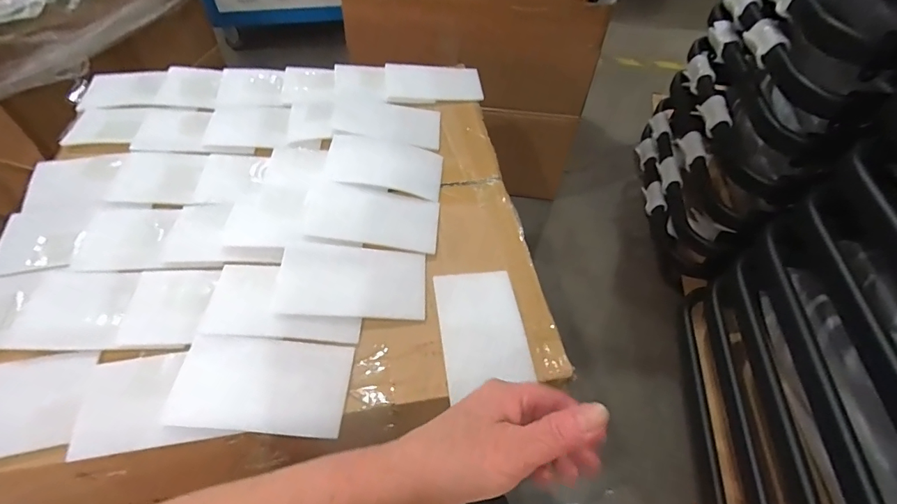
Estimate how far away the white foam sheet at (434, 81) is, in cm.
65.2
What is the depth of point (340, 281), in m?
0.436
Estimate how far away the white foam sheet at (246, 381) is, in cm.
37.1
